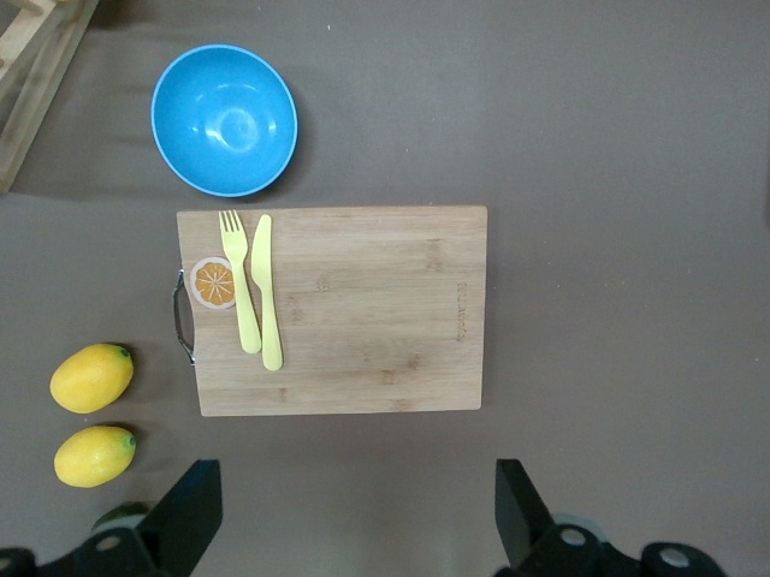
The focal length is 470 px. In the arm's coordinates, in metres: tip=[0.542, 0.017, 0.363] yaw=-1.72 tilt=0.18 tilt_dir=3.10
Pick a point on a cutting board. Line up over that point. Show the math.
Cutting board: pixel (378, 285)
Going straight down, the gripper lands at: (372, 265)
Gap right in the image ~ 0.006 m
Gap up in the image ~ -0.022 m
Image right, in the arm's axes = (cos(yaw), sin(yaw)) = (cos(-1.72), sin(-1.72)) = (-0.149, -0.989)
Image up, in the arm's axes = (-sin(yaw), cos(yaw)) = (0.989, -0.149)
Move = gap right * image right + gap up * image up = 0.006 * (-0.149, -0.989) + (-0.022) * (0.989, -0.149) = (-0.023, -0.003) m
Goal = tip + move = (0.542, 0.017) + (-0.023, -0.003) = (0.519, 0.014) m
Distance to move = sqrt((-0.023)**2 + (-0.003)**2) = 0.023 m
Lined up to begin with (within 0.02 m)? 0.023 >= 0.02, so no
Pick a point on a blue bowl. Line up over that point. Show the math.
Blue bowl: pixel (223, 107)
Going straight down, the gripper lands at: (372, 265)
Gap right in the image ~ -0.143 m
Gap up in the image ~ 0.164 m
Image right, in the arm's axes = (cos(yaw), sin(yaw)) = (cos(-1.72), sin(-1.72)) = (-0.149, -0.989)
Image up, in the arm's axes = (-sin(yaw), cos(yaw)) = (0.989, -0.149)
Move = gap right * image right + gap up * image up = -0.143 * (-0.149, -0.989) + 0.164 * (0.989, -0.149) = (0.184, 0.117) m
Goal = tip + move = (0.542, 0.017) + (0.184, 0.117) = (0.726, 0.134) m
Distance to move = sqrt(0.184**2 + 0.117**2) = 0.218 m
Lined up to begin with (within 0.02 m)? 0.218 >= 0.02, so no
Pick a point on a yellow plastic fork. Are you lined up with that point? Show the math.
Yellow plastic fork: pixel (234, 235)
Going straight down, the gripper lands at: (372, 265)
Gap right in the image ~ -0.143 m
Gap up in the image ~ 0.037 m
Image right, in the arm's axes = (cos(yaw), sin(yaw)) = (cos(-1.72), sin(-1.72)) = (-0.149, -0.989)
Image up, in the arm's axes = (-sin(yaw), cos(yaw)) = (0.989, -0.149)
Move = gap right * image right + gap up * image up = -0.143 * (-0.149, -0.989) + 0.037 * (0.989, -0.149) = (0.058, 0.136) m
Goal = tip + move = (0.542, 0.017) + (0.058, 0.136) = (0.600, 0.153) m
Distance to move = sqrt(0.058**2 + 0.136**2) = 0.148 m
Lined up (within 0.02 m)? 0.148 >= 0.02, so no
